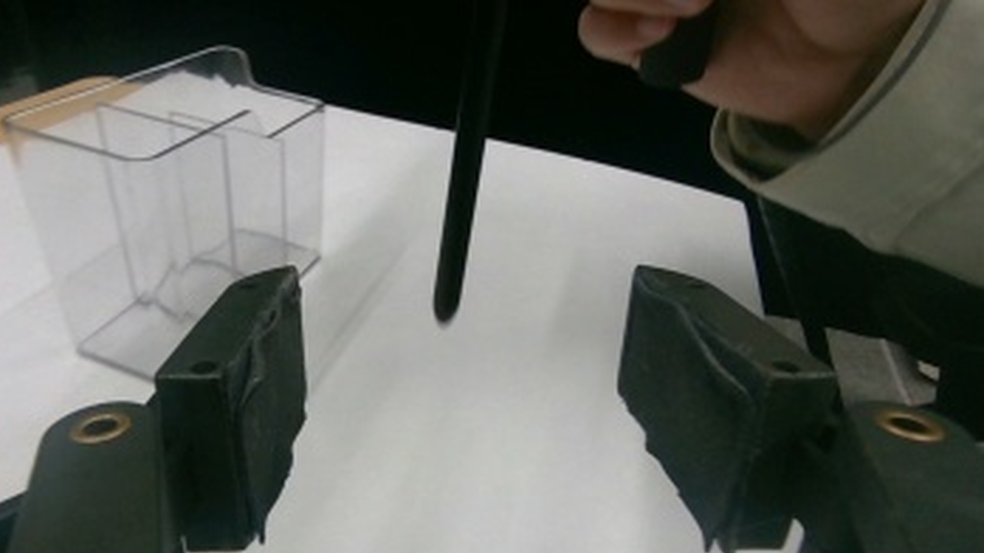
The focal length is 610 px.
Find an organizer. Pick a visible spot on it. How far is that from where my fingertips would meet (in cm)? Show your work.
Where the fingertips would meet: pixel (477, 349), depth ~ 11.2 cm
Organizer: pixel (167, 162), depth ~ 20.3 cm
Ahead = object depth - fingertip depth = 20.3 - 11.2 = 9.1 cm
Right of the fingertips ~ -9.5 cm
Down from the fingertips ~ -6.1 cm
Total distance = sqrt(ahead**2 + right**2 + down**2) = sqrt(9.1**2 + (-9.5)**2 + (-6.1)**2) = 14.5 cm
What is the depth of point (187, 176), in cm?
21.4
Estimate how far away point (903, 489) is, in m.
0.060
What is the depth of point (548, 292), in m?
0.350
